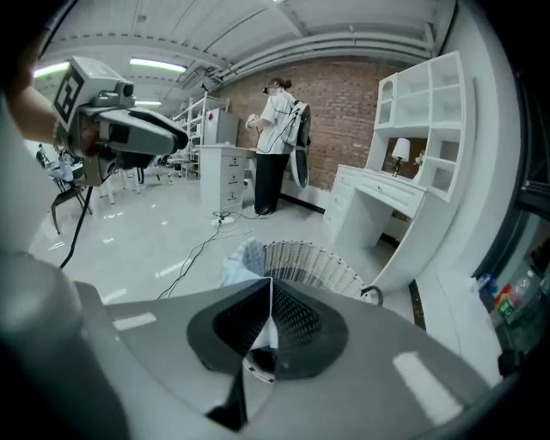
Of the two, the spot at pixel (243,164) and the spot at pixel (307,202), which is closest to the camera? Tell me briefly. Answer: The spot at pixel (243,164), it seems.
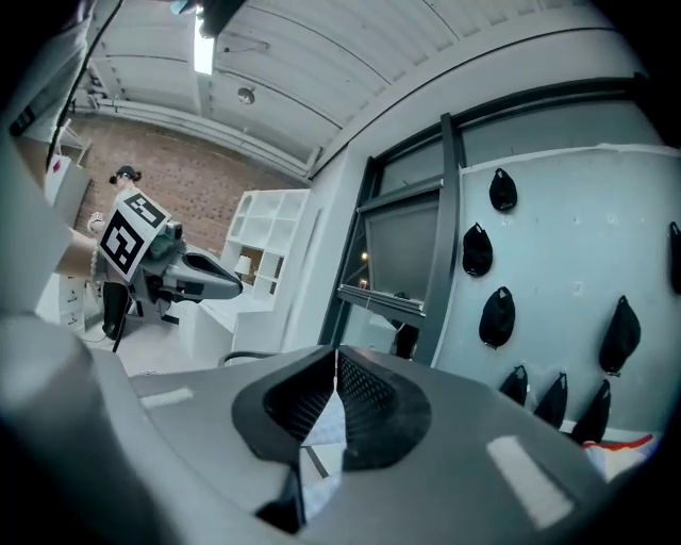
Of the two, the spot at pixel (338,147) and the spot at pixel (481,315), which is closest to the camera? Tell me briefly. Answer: The spot at pixel (481,315), it seems.
